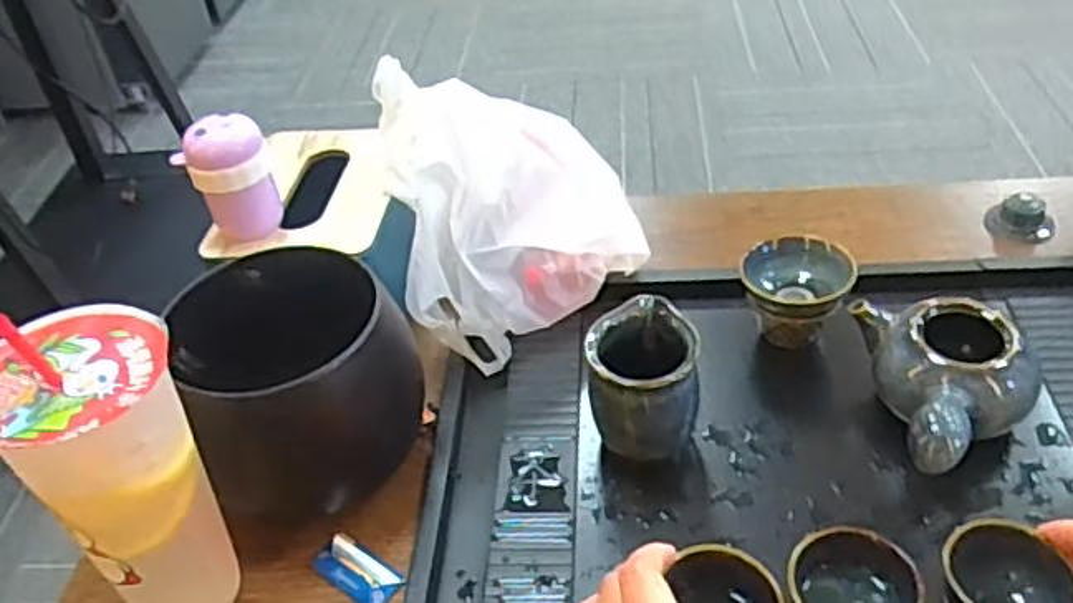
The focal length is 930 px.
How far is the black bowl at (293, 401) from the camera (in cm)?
56.1
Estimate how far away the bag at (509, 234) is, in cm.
65.6
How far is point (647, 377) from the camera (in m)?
0.534
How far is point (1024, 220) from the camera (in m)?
0.705
